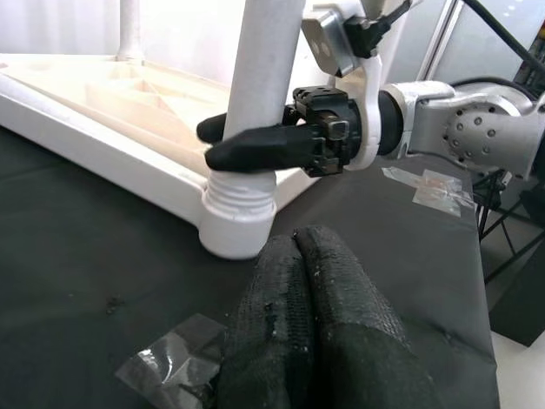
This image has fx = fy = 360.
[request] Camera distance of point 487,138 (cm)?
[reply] 24.4 centimetres
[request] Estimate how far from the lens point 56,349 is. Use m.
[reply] 0.167 metres
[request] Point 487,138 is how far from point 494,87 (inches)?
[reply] 1.7 inches
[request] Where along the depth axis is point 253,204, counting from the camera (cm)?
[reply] 23.5 centimetres
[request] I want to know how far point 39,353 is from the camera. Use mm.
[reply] 163 millimetres
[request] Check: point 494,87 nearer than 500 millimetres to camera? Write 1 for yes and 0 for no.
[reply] 1
